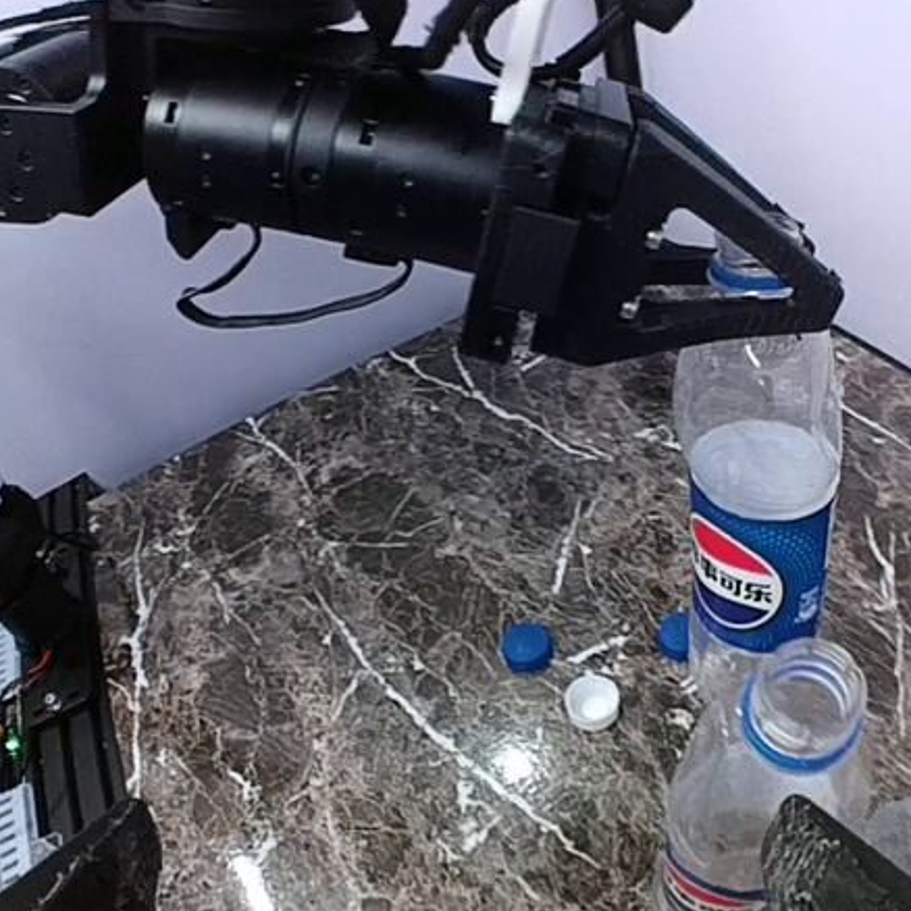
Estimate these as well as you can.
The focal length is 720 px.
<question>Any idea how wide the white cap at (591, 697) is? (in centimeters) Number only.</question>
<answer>3.1</answer>
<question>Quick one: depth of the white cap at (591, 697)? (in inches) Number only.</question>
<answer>15.4</answer>
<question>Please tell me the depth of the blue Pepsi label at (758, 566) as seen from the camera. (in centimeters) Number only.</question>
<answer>23.9</answer>
